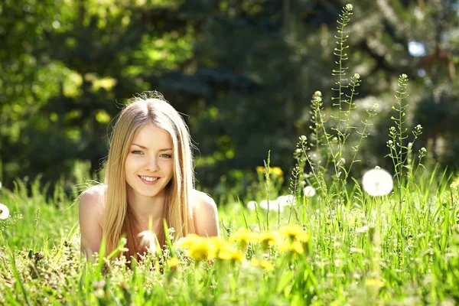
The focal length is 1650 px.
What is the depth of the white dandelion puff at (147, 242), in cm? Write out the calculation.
Opposite edges: (151, 230), (151, 253)
Physical size ~ 4.3 cm
Size in pixels = 253 - 230 = 23 px
Depth = focal length * physical size / size in pixels = 1650 * 4.3 / 23 = 308.5 cm
